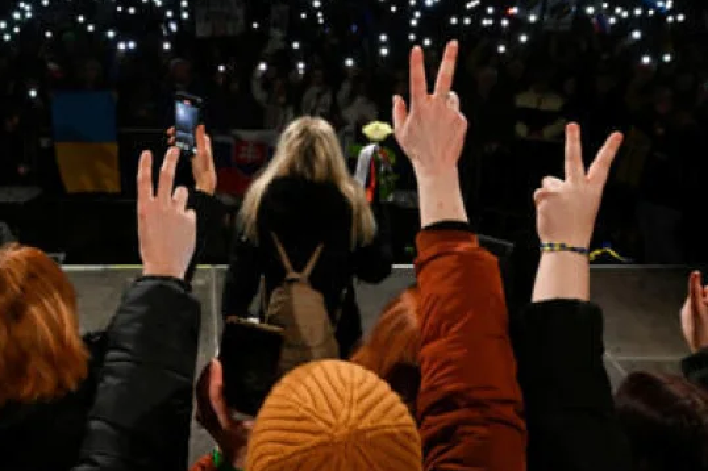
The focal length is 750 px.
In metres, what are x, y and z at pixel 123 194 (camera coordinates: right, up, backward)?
(-2.74, 0.48, -8.59)

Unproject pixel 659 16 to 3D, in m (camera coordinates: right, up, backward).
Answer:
(4.72, 3.53, -13.06)

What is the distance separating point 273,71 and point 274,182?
21.0ft

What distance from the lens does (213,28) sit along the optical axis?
31.7 feet

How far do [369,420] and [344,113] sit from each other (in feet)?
25.2

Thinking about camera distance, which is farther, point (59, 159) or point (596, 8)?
point (596, 8)

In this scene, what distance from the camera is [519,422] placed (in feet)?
5.32

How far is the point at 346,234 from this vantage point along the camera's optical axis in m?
3.52

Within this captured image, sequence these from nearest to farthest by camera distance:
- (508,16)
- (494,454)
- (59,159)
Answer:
(494,454) → (59,159) → (508,16)

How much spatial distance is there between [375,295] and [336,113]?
3.17 meters

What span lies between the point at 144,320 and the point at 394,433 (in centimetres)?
57

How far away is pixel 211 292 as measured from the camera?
6.07m

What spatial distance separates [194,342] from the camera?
1.55 meters

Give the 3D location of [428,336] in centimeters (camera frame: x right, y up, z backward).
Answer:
(15, -21, -170)

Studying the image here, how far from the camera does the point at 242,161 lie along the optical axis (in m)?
7.87

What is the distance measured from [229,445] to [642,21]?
1313 centimetres

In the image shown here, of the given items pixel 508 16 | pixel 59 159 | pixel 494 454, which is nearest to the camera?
pixel 494 454

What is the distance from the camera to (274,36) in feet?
37.6

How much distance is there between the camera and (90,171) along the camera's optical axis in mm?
8452

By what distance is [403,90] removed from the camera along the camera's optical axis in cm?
962

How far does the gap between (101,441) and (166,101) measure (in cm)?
840
